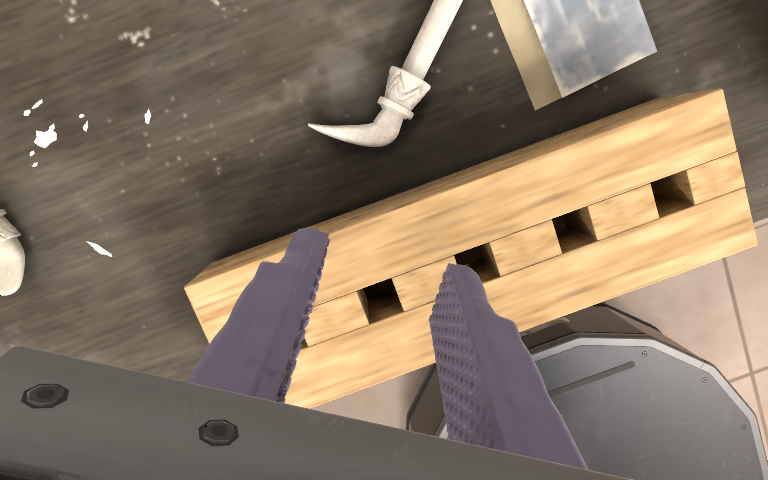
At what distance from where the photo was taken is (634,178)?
253 millimetres

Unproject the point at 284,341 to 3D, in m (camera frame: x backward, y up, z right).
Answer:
(-0.109, -0.021, -0.020)

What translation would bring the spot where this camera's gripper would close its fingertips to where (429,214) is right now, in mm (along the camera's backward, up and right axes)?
(-66, 26, 23)

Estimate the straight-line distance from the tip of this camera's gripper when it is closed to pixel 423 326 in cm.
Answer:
8.4

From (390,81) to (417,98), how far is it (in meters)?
0.016

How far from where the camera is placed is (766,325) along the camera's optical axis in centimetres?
109.3

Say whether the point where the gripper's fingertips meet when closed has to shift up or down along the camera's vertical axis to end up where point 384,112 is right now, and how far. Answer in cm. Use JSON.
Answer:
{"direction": "up", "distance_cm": 8.0}

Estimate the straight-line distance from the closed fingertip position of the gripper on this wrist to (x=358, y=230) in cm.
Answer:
6.9

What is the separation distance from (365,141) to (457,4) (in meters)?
0.084

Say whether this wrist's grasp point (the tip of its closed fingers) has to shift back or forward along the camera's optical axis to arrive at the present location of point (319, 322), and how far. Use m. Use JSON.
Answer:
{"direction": "forward", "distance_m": 0.073}

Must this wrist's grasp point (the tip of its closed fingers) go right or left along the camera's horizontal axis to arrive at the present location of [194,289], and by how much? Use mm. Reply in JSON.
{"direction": "left", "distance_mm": 89}

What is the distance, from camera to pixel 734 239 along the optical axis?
0.262 meters

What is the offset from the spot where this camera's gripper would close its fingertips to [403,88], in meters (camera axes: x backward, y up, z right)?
(-0.089, 0.092, 0.011)

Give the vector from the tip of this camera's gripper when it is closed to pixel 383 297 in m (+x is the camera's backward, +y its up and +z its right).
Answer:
(-0.108, -0.018, 0.001)

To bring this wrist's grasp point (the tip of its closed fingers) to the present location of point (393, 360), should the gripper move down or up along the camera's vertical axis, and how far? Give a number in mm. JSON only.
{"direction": "down", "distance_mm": 46}

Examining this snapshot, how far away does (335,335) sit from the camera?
0.853 ft

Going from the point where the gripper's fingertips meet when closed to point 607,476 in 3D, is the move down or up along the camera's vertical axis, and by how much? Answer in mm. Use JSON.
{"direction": "down", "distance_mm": 20}

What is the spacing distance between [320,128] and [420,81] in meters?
0.057

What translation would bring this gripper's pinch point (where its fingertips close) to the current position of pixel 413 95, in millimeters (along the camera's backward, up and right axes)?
(-90, 88, 16)

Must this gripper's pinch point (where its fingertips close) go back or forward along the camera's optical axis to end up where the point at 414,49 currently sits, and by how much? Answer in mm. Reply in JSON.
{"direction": "forward", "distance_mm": 89}
